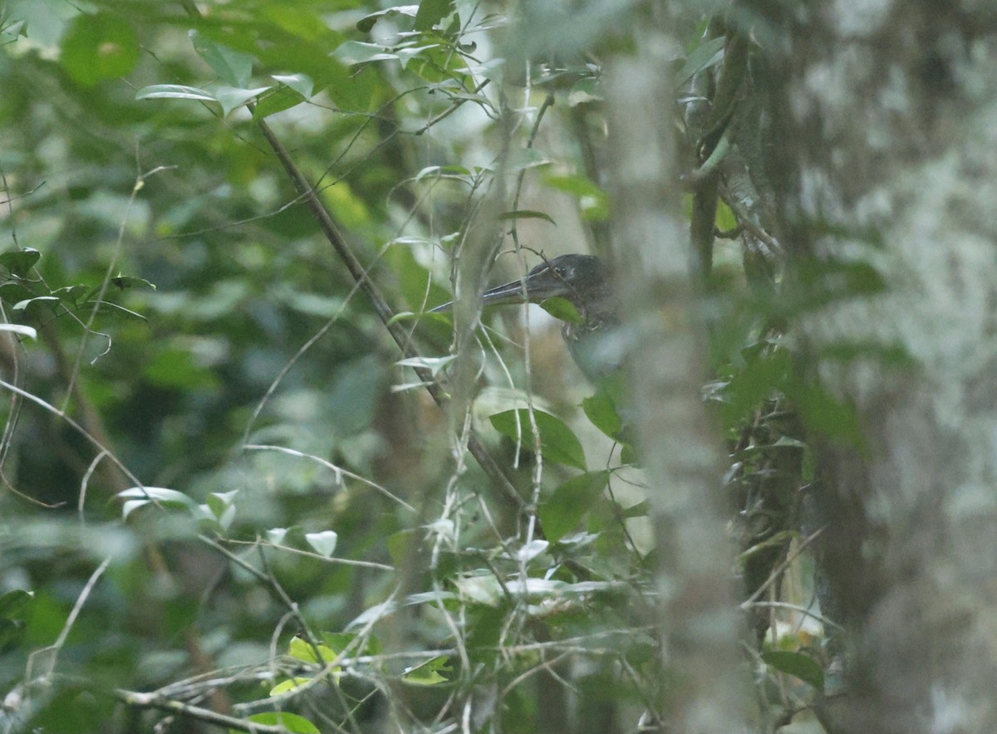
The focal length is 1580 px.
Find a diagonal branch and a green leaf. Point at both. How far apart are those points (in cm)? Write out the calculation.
Diagonal branch: at (385, 308), depth: about 128.3 cm
Green leaf: at (548, 436), depth: about 116.8 cm
Offset across the image: about 16.2 cm
Depth offset = 128.3 - 116.8 = 11.5 cm
Distance = sqrt(offset across the image^2 + depth offset^2) = sqrt(16.2^2 + 11.5^2) = 19.9 cm
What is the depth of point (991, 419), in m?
0.829
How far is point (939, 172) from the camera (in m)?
0.847
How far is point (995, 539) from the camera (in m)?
0.821
